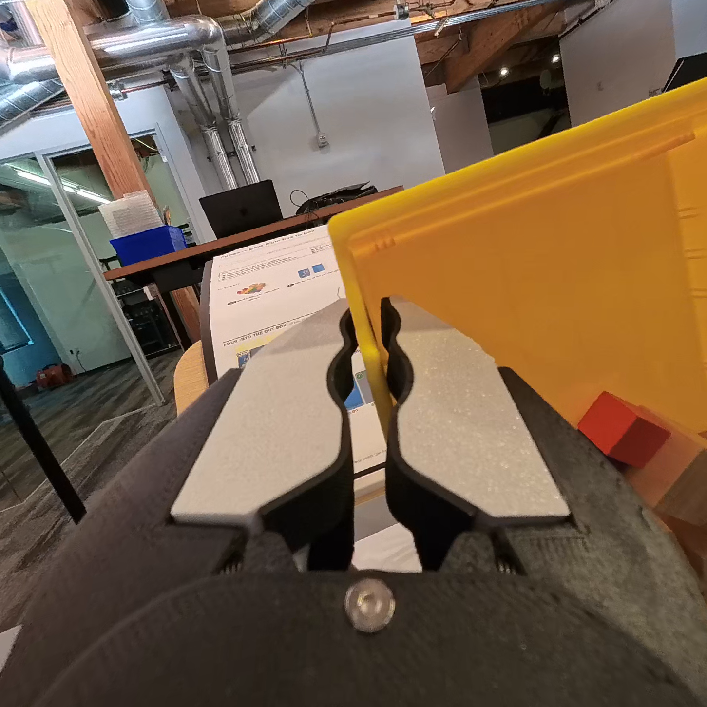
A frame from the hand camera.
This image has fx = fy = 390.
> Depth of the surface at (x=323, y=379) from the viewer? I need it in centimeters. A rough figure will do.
9
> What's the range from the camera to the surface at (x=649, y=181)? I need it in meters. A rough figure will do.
0.19
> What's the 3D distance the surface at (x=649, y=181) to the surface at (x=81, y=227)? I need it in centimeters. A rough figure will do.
431
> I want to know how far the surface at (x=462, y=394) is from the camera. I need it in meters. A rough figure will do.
0.09
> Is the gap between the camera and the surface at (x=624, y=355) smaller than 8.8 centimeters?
Nope.
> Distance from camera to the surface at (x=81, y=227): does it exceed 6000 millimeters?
Nope.
